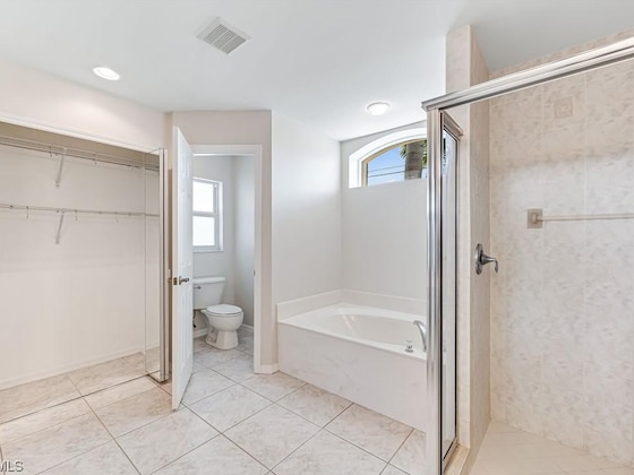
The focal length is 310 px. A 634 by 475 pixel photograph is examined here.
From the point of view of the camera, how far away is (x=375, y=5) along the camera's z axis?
1.45 metres

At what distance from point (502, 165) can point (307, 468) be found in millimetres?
2076

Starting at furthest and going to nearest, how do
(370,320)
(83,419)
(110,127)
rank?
1. (370,320)
2. (110,127)
3. (83,419)

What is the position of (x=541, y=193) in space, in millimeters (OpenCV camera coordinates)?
(1321, -257, 1864)

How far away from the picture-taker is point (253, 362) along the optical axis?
2.86m

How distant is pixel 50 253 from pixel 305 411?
93.4 inches

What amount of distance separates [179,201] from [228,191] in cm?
189

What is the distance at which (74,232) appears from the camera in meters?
2.55

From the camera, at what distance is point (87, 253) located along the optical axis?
8.63 feet

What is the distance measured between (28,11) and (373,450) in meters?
2.86

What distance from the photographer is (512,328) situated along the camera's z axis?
1940 mm

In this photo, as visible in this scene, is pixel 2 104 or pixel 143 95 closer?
pixel 2 104

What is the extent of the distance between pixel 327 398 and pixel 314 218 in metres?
1.62

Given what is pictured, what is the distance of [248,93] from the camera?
234cm

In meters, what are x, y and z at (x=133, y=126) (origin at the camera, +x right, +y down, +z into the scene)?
(-1.52, -0.92, 2.48)

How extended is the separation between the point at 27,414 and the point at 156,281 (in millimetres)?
1141

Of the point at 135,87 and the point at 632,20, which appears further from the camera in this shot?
the point at 135,87

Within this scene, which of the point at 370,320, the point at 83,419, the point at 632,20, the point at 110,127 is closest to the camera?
the point at 632,20

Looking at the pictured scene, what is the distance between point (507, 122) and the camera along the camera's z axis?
1.97 meters

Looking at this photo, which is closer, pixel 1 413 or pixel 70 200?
pixel 1 413

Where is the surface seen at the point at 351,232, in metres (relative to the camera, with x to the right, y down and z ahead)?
(0.37, -0.06, 3.36)

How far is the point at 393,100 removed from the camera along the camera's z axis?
2.44m

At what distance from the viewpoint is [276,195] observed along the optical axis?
272cm
